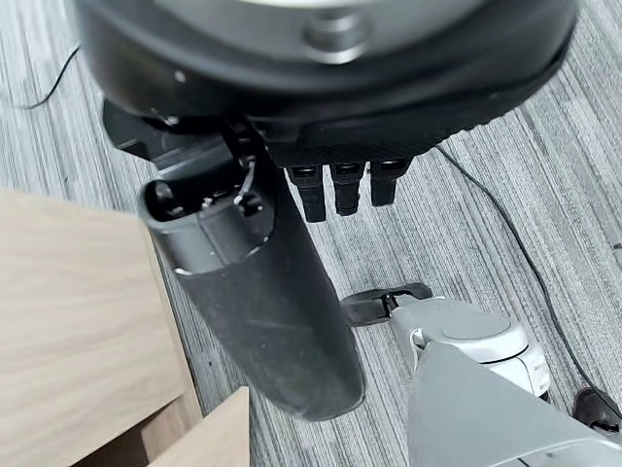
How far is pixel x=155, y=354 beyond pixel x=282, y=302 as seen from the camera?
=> Depth difference is 17.4 inches.
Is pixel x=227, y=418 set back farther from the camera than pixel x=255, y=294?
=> Yes
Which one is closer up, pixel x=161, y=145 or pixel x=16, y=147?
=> Pixel x=161, y=145 is the nearer one.
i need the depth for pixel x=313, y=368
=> Looks like 3.9 inches.
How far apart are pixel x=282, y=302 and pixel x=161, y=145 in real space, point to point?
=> It's about 1.9 inches.
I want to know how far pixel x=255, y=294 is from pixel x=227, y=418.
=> I'd say 23.5 inches.
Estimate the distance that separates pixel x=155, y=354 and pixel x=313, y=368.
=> I get 21.0 inches.
